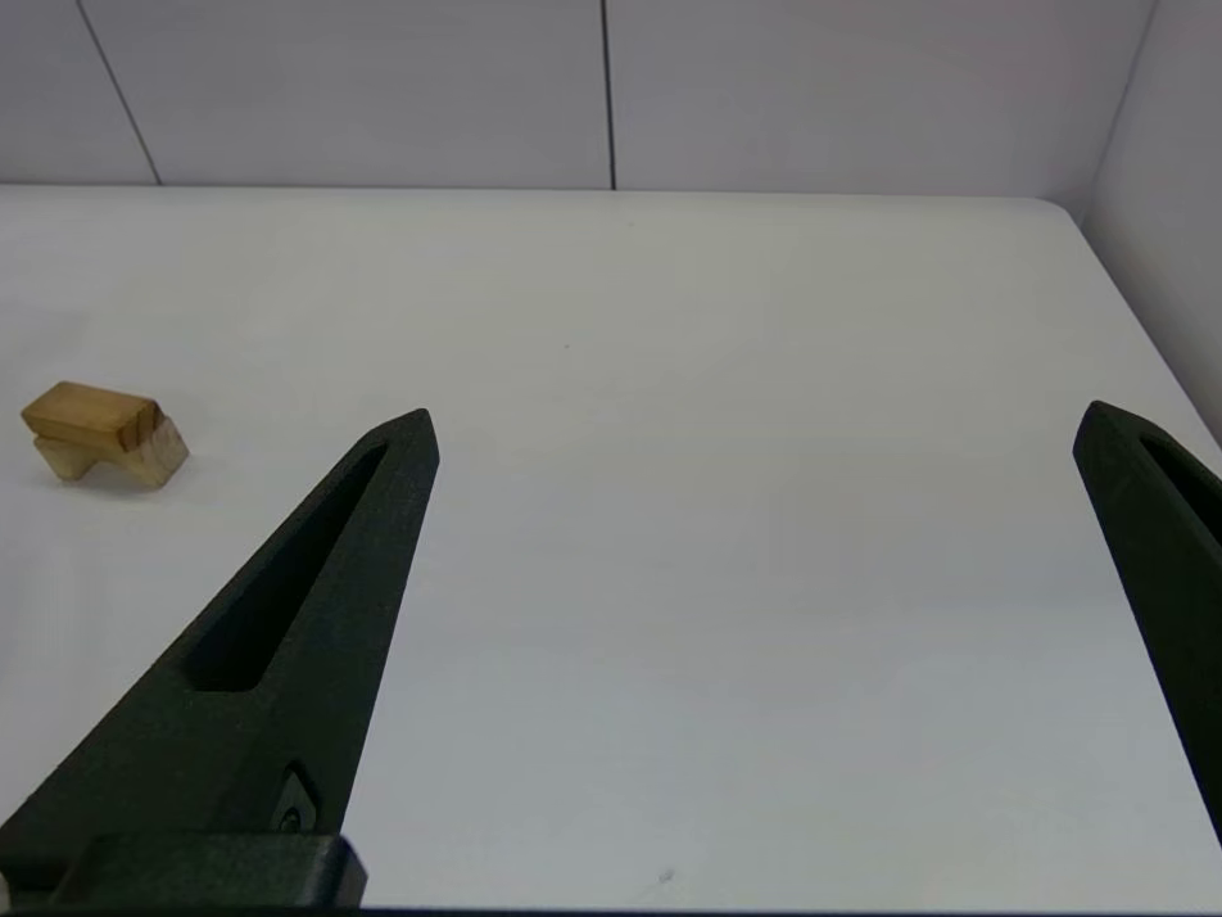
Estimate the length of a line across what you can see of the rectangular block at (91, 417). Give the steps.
True span ≈ 6.2 cm
Edges: (31, 404), (153, 431)
Span in the image = √((153 − 31)² + (431 − 404)²) = 125 px
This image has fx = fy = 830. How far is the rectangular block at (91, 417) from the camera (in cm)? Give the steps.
Depth = focal length × true span / span in the image = 830 × 6.2 / 125 = 41.2 cm
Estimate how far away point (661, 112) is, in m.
0.638
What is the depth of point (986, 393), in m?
0.497
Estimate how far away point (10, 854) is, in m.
0.062
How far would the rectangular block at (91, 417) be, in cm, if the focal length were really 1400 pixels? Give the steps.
Depth = focal length × true span / span in the image = 1400 × 6.2 / 125 = 69.4 cm
